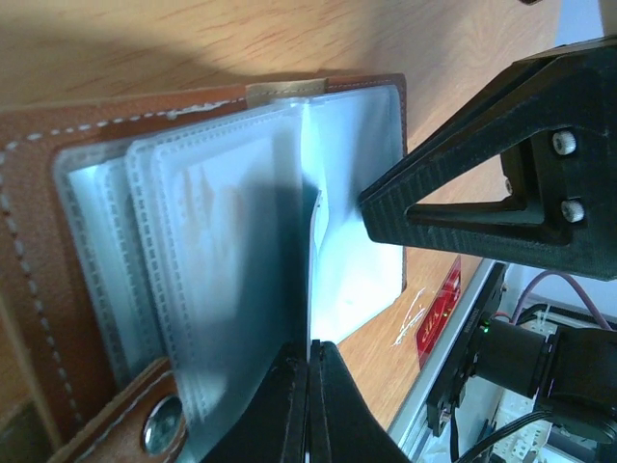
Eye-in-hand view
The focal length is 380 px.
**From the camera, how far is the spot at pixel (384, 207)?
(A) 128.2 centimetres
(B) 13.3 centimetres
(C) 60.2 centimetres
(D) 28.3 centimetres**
(B)

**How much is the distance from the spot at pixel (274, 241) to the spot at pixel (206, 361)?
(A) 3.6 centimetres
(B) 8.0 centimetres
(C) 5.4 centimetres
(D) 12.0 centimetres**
(A)

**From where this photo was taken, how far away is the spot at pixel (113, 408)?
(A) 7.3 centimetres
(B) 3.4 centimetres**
(A)

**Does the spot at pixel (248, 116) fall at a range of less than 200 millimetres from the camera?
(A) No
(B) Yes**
(B)

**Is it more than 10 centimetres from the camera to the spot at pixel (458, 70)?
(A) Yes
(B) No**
(A)

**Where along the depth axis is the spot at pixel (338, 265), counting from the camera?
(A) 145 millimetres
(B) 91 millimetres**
(A)

